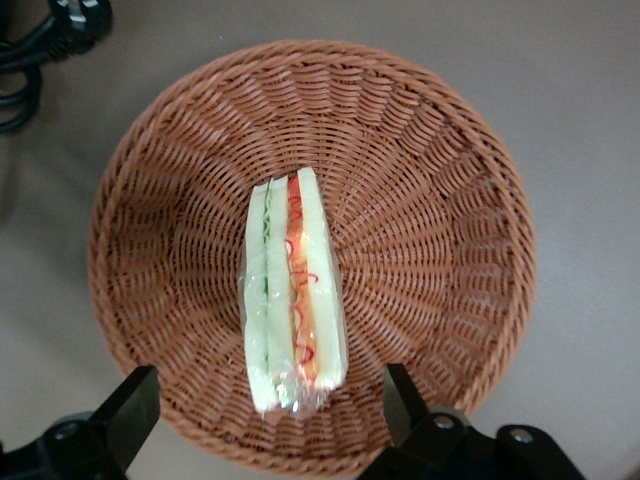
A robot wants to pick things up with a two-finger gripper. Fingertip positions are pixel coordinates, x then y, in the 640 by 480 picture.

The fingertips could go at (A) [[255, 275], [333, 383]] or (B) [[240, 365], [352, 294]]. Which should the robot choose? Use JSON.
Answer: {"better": "B", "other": "slips"}

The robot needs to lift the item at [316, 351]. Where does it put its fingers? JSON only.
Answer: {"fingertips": [[220, 338], [368, 322]]}

